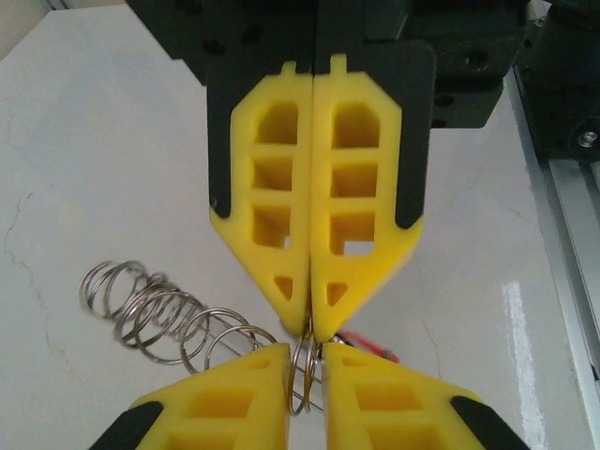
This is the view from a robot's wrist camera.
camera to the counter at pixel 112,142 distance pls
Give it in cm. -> 40.7 centimeters.
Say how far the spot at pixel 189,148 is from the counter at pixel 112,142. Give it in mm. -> 98 millimeters.
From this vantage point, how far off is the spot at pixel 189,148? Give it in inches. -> 15.0 inches.
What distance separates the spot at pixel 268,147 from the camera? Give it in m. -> 0.088 meters.
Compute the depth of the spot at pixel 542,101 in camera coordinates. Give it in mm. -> 327 millimeters.
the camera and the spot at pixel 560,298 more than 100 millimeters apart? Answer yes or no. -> Yes.
